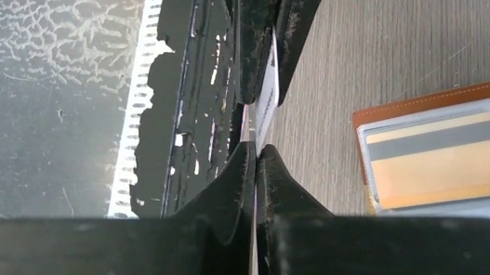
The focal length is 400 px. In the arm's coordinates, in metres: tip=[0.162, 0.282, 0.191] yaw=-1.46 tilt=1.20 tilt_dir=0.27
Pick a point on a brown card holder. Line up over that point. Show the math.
Brown card holder: pixel (480, 92)
Where the gripper would land: (346, 191)
Error right in the image ≈ 0.101 m
Error up in the image ≈ 0.063 m
Image right, in the arm's axes = (cos(yaw), sin(yaw)) = (cos(-1.46), sin(-1.46)) = (0.111, -0.994)
Image up, in the arm's axes = (-sin(yaw), cos(yaw)) = (0.994, 0.111)
Move = error right * image right + error up * image up = 0.101 * (0.111, -0.994) + 0.063 * (0.994, 0.111) = (0.074, -0.093) m
New position = tip + move = (0.162, 0.282) + (0.074, -0.093) = (0.236, 0.189) m
Length of the move = sqrt(0.074^2 + (-0.093)^2) = 0.119 m
Lined up before the move (within 0.02 m)? 0.119 >= 0.02, so no
